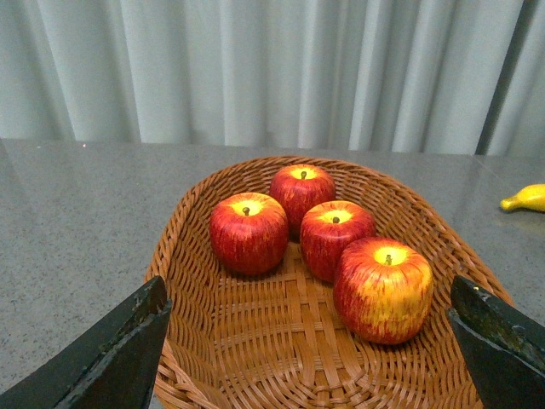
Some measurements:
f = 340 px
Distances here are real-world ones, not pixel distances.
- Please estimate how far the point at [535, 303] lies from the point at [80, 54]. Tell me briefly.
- approx 29.2 inches
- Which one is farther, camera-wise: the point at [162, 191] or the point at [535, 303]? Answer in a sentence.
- That would be the point at [162, 191].
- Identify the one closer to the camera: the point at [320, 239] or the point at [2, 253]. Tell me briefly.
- The point at [320, 239], by the look of it.
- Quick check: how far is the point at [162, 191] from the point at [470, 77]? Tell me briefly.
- Somewhere around 21.6 inches.
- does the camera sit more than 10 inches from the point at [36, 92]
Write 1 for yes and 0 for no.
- 1
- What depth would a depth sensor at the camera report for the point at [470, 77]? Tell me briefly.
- Looks like 23.0 inches.
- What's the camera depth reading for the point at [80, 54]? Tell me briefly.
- Close to 23.5 inches.
